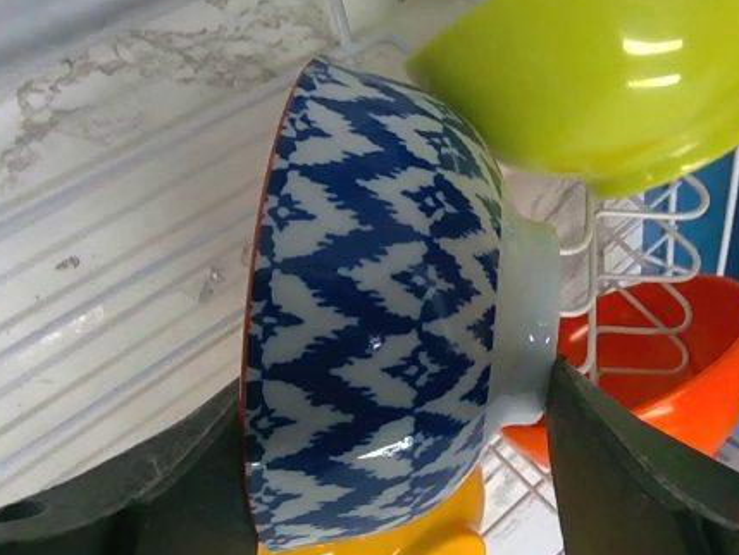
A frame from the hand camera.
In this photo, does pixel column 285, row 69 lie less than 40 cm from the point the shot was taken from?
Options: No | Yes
Yes
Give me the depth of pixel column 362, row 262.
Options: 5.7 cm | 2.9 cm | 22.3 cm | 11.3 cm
11.3 cm
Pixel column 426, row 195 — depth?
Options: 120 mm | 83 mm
120 mm
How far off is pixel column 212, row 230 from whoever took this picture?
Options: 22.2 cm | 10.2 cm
22.2 cm
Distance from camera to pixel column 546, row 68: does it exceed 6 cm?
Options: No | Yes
Yes
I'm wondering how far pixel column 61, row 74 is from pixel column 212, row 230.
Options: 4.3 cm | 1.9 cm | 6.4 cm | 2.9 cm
6.4 cm
